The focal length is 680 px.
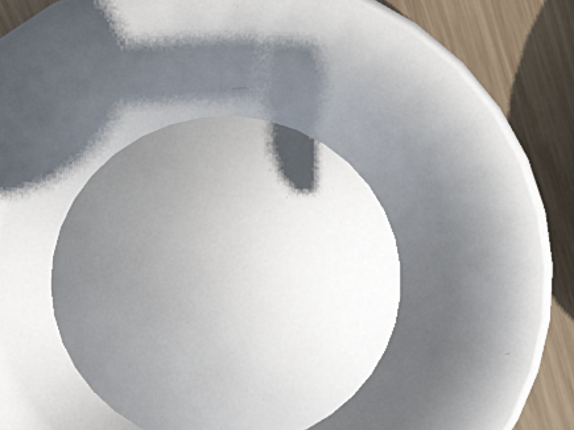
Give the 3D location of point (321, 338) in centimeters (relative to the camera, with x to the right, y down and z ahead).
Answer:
(1.2, 4.2, 23.3)

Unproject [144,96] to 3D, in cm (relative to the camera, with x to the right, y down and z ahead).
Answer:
(-4.4, -3.6, 20.6)

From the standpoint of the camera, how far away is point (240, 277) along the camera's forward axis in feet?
0.740

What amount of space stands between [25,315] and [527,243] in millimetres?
162

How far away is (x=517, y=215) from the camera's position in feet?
0.689

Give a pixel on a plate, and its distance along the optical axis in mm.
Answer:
(217,257), 224 mm

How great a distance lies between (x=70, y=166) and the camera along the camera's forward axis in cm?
21.1

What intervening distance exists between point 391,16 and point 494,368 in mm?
118

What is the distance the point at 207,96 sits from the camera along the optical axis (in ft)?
0.686

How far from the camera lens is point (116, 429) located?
233 millimetres

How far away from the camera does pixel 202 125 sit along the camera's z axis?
0.700 feet

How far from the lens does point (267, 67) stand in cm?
20.4

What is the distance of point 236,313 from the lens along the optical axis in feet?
0.750
